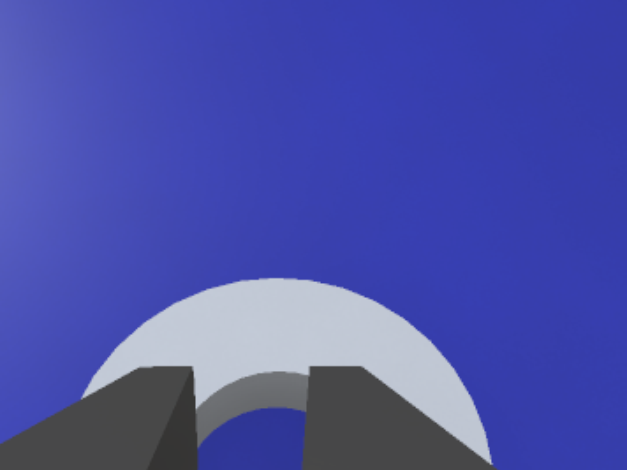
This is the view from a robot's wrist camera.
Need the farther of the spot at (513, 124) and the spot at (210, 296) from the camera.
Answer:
the spot at (513, 124)
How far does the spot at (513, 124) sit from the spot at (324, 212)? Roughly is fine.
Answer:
0.05 m
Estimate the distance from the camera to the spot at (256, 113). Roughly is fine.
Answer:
0.18 m
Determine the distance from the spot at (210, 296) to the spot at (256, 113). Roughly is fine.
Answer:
0.05 m
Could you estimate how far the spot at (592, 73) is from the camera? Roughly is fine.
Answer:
0.19 m
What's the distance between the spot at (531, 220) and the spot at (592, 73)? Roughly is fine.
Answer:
0.04 m
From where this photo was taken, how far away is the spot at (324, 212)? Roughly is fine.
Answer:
0.17 m
